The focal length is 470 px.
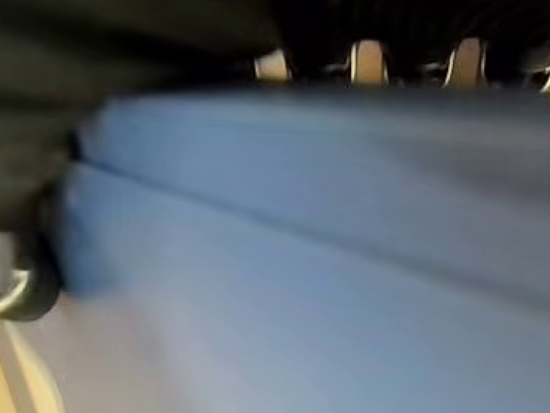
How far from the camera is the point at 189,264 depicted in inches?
5.15

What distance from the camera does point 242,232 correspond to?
0.10 metres

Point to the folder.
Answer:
[450,391]

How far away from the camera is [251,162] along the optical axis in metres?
0.08

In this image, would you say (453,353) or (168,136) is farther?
(168,136)

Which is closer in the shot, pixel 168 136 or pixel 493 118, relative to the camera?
pixel 493 118

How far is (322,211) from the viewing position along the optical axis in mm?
80

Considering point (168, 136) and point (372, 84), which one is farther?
point (168, 136)

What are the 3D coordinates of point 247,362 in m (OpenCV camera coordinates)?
(-0.007, 0.041, 0.120)

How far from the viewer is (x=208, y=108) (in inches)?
3.19

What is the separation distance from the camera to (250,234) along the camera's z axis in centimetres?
9.9

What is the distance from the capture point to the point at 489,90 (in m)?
0.08

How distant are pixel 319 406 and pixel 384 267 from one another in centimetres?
4.3

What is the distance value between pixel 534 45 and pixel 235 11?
0.182 feet

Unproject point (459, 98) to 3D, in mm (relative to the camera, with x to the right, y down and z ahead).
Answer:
(29, -17, 74)

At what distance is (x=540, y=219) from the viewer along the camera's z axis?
62mm

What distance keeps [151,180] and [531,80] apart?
0.10 metres

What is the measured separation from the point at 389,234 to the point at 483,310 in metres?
0.02
